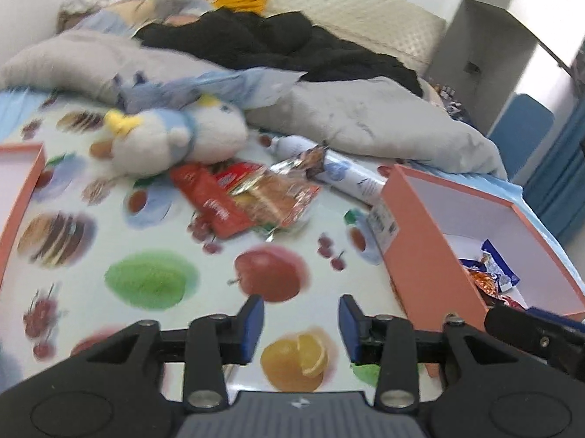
Prompt: If the gripper is at the image centre, which way, right or left, must it move in the image to reach the shallow pink box @ (424, 217)?
Response: right

Prompt: Moving the shallow pink box @ (424, 217) which way, right or left, would make it more off-centre in the picture?
Response: right

